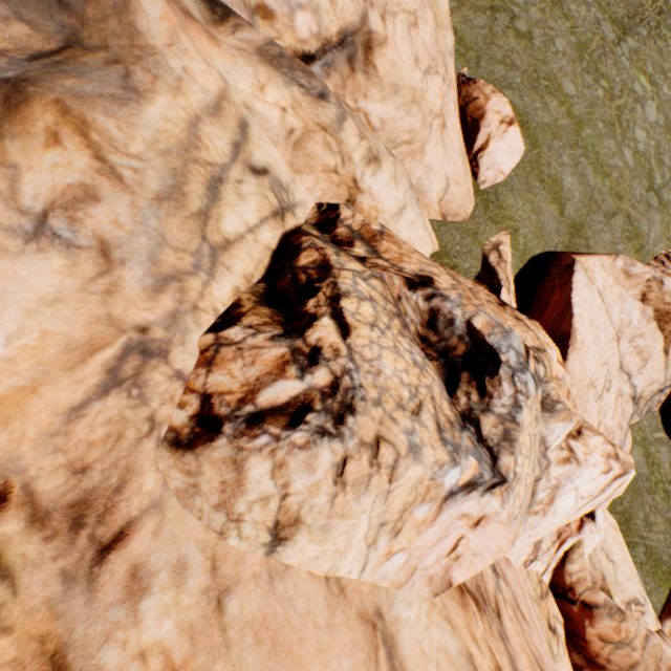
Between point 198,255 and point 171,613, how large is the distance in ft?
11.4

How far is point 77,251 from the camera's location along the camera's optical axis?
11.4 ft

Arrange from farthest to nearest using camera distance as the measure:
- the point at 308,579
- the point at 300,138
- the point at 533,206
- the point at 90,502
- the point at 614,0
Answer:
the point at 614,0
the point at 533,206
the point at 300,138
the point at 308,579
the point at 90,502

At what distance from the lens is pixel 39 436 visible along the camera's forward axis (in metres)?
2.88

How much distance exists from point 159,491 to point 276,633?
5.19 ft

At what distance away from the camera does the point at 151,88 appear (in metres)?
4.15

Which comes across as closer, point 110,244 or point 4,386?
point 4,386

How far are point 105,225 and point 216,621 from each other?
12.6 ft

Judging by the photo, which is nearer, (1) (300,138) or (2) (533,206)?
(1) (300,138)

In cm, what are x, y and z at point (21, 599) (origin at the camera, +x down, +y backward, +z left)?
(179, -228, 214)

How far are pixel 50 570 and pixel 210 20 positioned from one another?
744 centimetres

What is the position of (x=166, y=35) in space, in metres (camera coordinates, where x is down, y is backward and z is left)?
(-4.04, -4.51, 2.28)

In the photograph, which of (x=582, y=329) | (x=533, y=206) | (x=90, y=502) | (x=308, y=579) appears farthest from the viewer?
(x=533, y=206)

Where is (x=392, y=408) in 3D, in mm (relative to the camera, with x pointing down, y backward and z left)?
(775, -3570, -608)

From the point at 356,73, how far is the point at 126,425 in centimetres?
866

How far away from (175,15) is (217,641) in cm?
724

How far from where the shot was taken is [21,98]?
351 centimetres

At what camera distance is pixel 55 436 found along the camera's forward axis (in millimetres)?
2922

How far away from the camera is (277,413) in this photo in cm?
337

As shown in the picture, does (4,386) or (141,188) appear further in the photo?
(141,188)

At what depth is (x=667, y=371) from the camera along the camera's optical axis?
1280 cm

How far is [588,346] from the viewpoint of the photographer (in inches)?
370

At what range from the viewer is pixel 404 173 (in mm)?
7746
